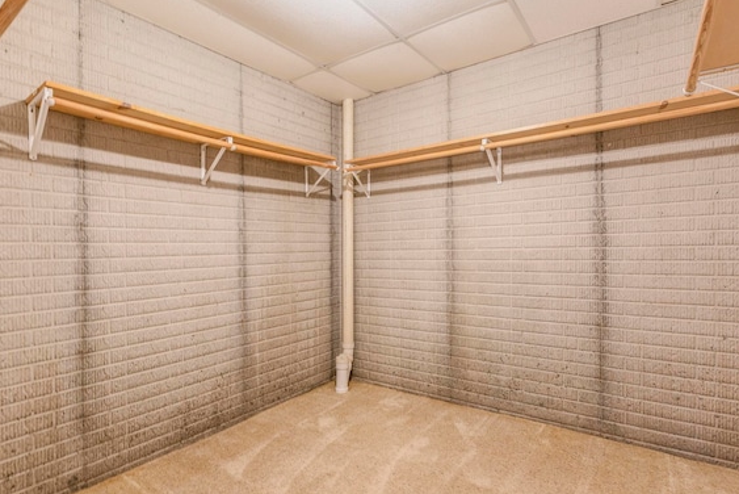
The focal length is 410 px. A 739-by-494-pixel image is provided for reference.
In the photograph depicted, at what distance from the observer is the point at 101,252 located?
2.06m

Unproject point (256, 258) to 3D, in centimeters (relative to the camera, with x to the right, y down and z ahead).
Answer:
(-81, 8, 288)

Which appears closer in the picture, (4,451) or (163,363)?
(4,451)

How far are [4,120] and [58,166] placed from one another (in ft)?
0.86

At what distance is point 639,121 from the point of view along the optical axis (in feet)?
7.06

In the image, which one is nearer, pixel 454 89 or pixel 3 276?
pixel 3 276

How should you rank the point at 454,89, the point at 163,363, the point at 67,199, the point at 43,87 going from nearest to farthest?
the point at 43,87 < the point at 67,199 < the point at 163,363 < the point at 454,89

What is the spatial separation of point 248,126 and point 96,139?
1.02 meters

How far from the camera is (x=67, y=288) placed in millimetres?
1932

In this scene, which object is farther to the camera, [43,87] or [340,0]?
[340,0]

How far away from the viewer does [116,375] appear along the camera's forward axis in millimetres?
2102

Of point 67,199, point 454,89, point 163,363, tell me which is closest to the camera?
point 67,199

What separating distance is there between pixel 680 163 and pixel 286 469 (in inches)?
105

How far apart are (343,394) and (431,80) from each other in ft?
8.29

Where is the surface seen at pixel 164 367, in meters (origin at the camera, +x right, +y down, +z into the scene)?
(-1.19, 0.69, 2.32)

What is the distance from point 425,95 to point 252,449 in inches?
107

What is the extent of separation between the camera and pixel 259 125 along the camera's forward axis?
2.94 meters

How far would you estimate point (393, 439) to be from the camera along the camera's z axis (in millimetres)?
2455

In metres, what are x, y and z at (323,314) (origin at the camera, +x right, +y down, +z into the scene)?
(-0.39, 0.57, 3.44)

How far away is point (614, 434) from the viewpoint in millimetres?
2433

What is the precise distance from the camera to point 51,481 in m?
1.86

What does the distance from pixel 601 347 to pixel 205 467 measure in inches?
92.9

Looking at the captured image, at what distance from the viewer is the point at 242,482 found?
6.55ft
